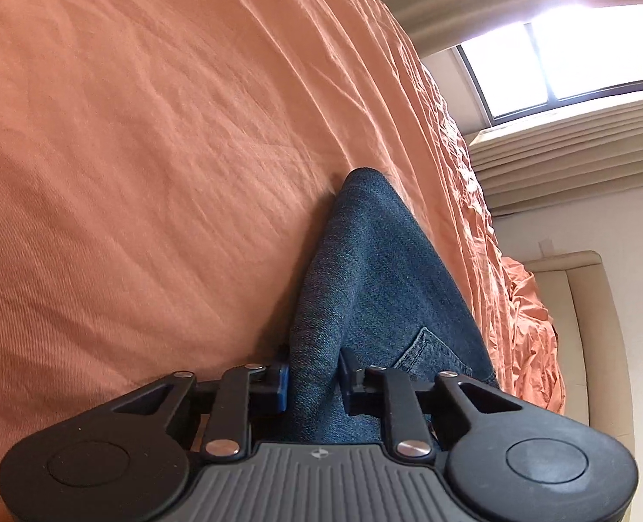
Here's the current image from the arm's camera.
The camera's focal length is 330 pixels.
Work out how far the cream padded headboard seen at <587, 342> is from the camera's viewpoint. It's 116.0 centimeters away.
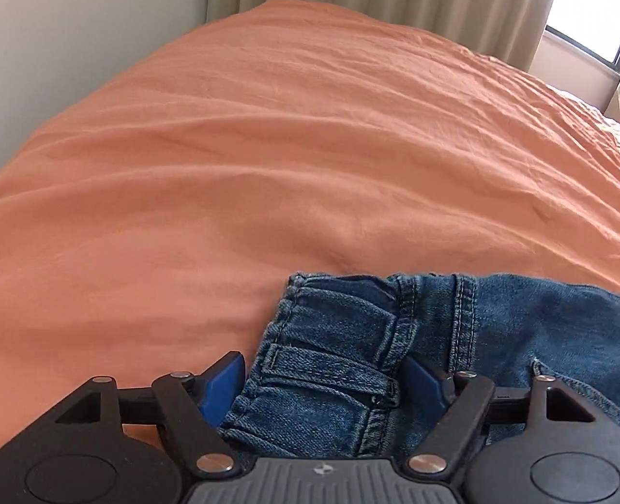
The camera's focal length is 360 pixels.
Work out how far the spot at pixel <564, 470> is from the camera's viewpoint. It's 4.6 centimeters away.
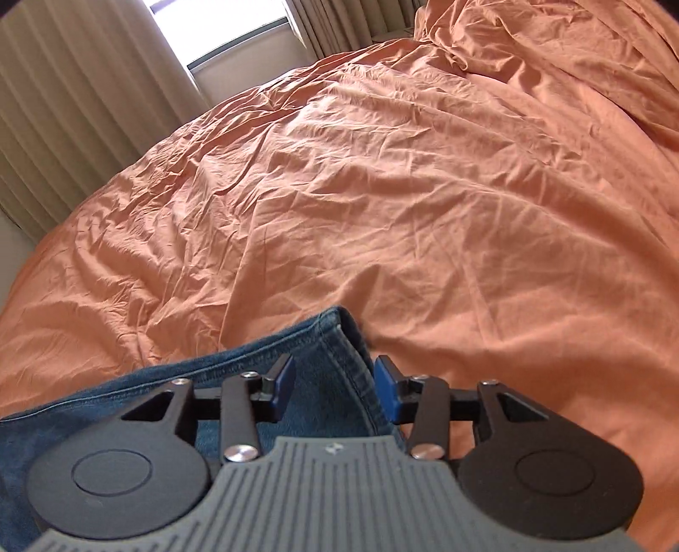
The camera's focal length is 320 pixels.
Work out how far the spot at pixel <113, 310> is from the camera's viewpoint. It's 34.6 centimeters away.
